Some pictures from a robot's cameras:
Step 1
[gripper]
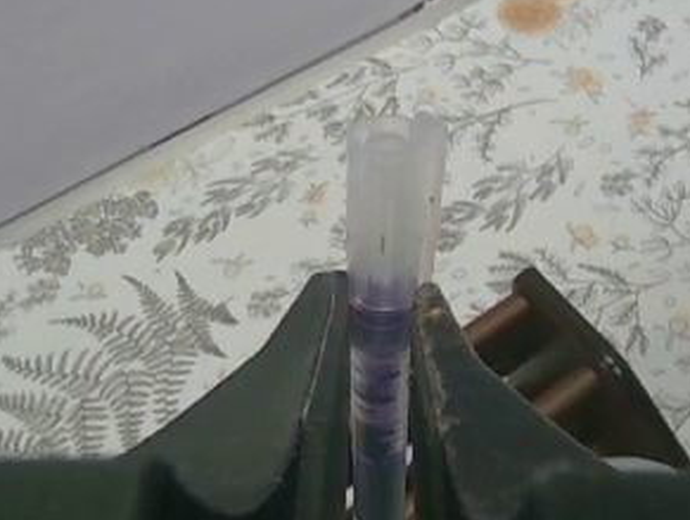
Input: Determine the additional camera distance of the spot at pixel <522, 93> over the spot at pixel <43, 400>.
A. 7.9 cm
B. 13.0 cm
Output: A
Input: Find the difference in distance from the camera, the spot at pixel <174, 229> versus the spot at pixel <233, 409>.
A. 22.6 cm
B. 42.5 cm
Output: B
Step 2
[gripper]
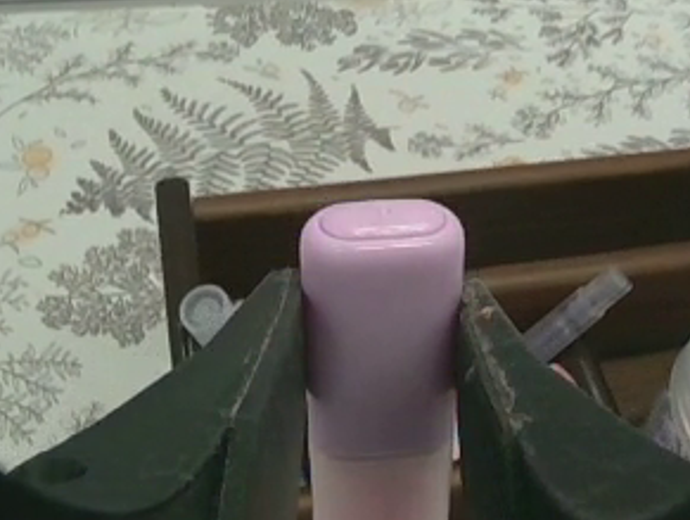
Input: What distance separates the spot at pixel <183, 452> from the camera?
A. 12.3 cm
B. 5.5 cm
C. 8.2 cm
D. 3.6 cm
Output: C
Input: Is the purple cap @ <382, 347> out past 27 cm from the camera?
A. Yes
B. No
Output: B
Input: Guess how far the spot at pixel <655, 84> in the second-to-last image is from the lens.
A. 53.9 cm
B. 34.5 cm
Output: A
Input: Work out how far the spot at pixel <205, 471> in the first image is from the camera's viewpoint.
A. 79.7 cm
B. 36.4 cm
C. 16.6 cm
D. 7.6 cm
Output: D
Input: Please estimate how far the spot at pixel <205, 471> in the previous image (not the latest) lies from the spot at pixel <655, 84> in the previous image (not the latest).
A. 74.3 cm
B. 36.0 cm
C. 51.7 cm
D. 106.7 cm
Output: C
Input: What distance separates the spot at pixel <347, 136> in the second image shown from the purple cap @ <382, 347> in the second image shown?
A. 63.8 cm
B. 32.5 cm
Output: B
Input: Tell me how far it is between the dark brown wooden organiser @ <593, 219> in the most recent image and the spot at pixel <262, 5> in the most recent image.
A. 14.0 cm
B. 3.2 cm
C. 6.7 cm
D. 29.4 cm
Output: D
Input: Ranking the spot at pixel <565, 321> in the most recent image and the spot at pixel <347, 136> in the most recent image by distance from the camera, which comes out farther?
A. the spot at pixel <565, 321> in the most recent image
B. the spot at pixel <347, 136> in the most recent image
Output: B
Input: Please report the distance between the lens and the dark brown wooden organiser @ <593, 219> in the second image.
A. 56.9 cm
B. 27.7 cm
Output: B
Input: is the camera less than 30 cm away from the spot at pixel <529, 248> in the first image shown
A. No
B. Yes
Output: A
